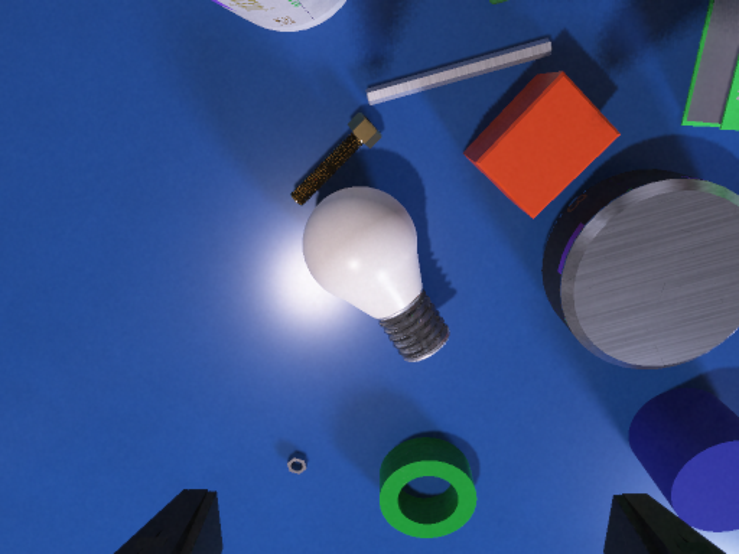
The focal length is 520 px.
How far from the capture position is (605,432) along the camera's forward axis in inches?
10.98

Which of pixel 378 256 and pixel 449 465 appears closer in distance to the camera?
pixel 378 256

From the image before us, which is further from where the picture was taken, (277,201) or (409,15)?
(277,201)

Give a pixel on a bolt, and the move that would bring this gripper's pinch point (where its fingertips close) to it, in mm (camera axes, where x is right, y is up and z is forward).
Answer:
(338, 157), offset (-21, 94, 135)

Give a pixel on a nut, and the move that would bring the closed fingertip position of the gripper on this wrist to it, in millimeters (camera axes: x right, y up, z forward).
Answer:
(298,468), offset (-47, -64, 197)

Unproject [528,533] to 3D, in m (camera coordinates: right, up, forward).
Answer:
(0.093, -0.150, 0.303)

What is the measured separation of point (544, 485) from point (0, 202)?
0.315 meters

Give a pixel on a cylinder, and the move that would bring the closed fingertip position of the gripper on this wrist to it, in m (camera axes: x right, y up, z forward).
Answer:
(692, 455), offset (0.138, -0.038, 0.144)

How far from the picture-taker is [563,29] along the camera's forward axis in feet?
0.701

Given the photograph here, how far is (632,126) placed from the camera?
226 millimetres

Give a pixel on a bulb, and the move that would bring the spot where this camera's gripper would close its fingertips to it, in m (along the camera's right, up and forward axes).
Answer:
(374, 266), offset (-0.006, 0.046, 0.110)

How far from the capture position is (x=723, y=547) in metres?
0.305

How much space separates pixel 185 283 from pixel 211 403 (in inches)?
2.70

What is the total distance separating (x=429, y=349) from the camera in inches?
8.85

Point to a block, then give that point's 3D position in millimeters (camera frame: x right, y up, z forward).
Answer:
(541,142), at (65, 51, 195)

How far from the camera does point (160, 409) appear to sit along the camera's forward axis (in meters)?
0.278

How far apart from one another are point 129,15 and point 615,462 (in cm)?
32.4

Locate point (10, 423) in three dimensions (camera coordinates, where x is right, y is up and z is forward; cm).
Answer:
(-19.6, -8.0, 28.3)

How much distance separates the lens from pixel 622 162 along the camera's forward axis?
231 millimetres

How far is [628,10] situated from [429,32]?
0.081 metres

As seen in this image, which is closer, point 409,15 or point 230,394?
point 409,15

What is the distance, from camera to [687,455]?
0.769ft

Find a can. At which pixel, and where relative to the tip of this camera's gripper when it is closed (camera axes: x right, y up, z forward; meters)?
(647, 267), offset (0.106, 0.046, 0.122)
